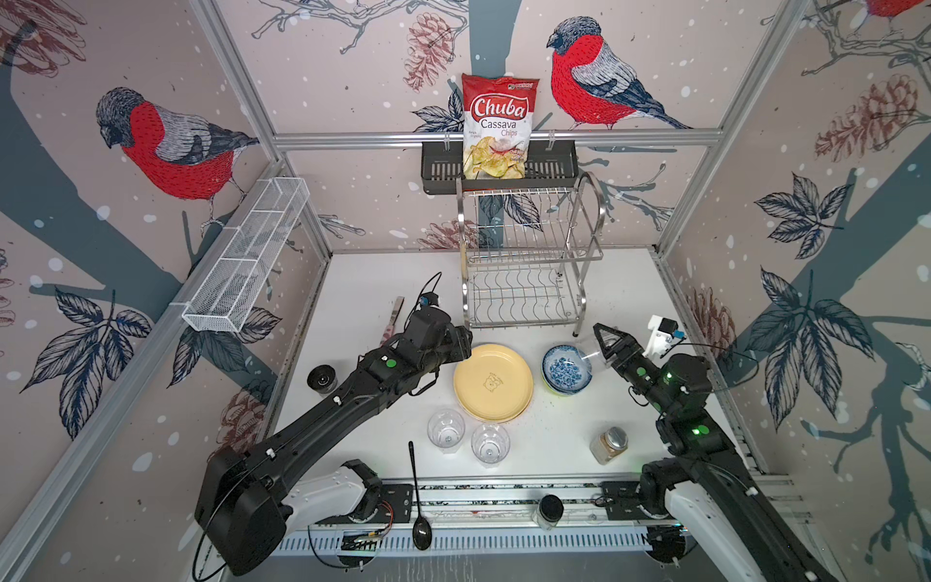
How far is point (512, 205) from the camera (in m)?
1.17
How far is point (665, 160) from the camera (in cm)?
102.8
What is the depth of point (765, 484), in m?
0.79
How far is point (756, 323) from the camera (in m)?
0.85
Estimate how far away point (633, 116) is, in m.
0.94
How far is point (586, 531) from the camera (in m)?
0.72
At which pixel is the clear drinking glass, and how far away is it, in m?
(446, 429), 0.845 m
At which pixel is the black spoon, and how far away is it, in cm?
(423, 537), 70.8 cm
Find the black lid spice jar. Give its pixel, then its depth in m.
(317, 376), 0.816 m
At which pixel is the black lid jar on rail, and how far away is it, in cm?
(551, 509), 65.2 cm
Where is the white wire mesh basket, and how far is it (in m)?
(245, 252), 0.803 m
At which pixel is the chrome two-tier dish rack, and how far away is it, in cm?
(527, 266), 111.9 cm
